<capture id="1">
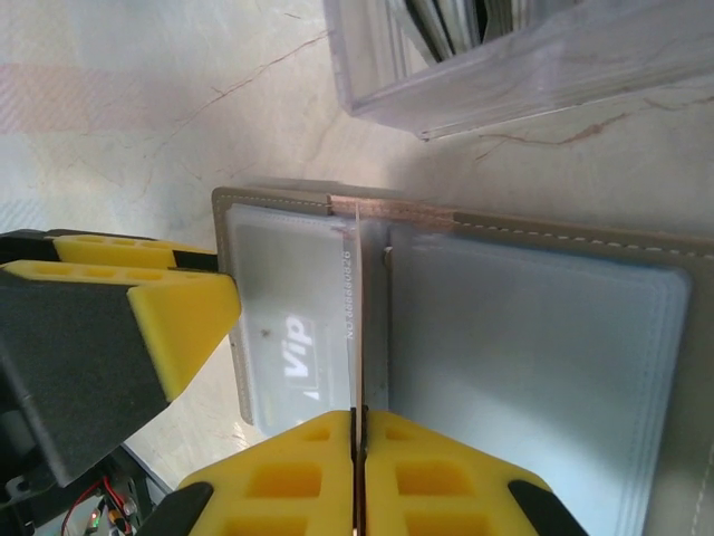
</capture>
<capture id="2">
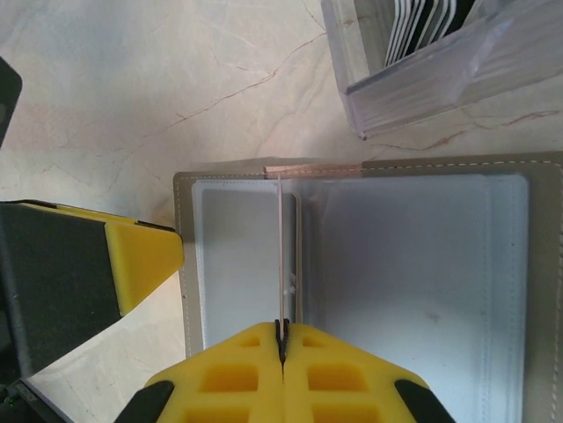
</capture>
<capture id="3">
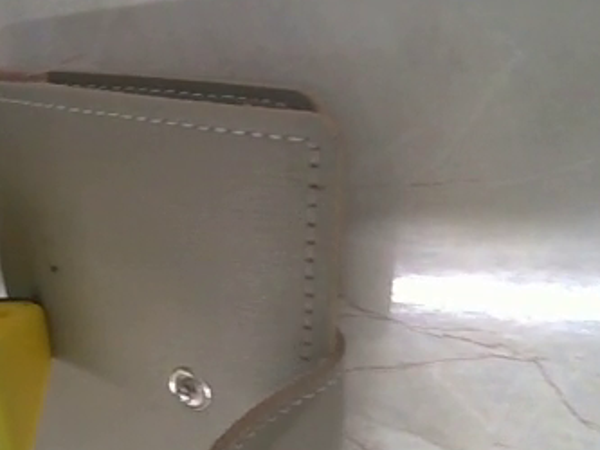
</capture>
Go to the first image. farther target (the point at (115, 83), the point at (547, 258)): The point at (115, 83).
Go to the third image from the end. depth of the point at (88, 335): 4.4 inches.
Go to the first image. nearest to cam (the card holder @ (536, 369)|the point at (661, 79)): The point at (661, 79).
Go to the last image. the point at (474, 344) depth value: 5.4 inches.
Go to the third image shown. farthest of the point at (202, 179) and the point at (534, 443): The point at (534, 443).
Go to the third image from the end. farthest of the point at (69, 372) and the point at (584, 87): The point at (69, 372).
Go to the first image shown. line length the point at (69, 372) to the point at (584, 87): 5.4 inches.
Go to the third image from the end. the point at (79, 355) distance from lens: 4.4 inches.
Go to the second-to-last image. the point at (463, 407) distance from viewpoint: 4.4 inches.
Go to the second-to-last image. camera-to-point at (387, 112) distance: 4.6 inches.
